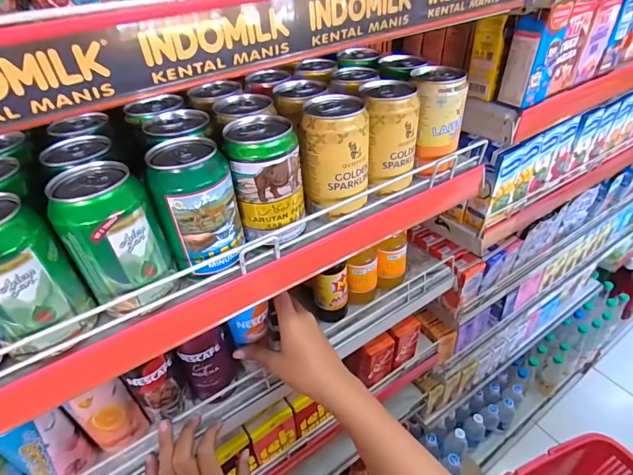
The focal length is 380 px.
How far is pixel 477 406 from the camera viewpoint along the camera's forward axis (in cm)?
124.8

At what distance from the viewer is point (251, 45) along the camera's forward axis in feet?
0.79

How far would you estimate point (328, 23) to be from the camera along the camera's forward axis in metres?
0.26

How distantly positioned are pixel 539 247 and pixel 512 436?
0.94 m

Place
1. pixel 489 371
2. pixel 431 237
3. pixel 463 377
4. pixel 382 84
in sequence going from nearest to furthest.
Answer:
pixel 382 84 < pixel 431 237 < pixel 463 377 < pixel 489 371

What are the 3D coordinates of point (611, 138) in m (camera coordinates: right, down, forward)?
(0.549, -0.185, 0.711)

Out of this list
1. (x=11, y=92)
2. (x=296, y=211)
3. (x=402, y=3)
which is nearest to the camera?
(x=11, y=92)

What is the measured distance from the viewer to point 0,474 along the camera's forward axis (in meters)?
0.35

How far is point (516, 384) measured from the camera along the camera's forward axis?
1.30 metres

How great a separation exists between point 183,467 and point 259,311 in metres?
0.17

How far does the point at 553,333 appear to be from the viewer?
53.97 inches

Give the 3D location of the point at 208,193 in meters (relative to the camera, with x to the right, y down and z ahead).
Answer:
(-0.082, -0.033, 0.289)

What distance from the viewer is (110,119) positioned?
1.239 feet

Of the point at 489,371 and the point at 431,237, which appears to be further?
the point at 489,371

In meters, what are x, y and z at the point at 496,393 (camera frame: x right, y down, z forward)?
(0.612, 0.528, 1.295)

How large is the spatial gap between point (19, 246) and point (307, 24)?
0.23m

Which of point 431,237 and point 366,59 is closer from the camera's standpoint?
point 366,59

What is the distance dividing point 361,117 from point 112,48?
0.669ft

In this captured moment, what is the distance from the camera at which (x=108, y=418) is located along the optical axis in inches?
15.07

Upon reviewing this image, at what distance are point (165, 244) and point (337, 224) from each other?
0.547 ft

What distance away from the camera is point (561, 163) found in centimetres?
65.3

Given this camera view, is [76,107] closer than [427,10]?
Yes

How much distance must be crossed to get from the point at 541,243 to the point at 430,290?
0.36 meters
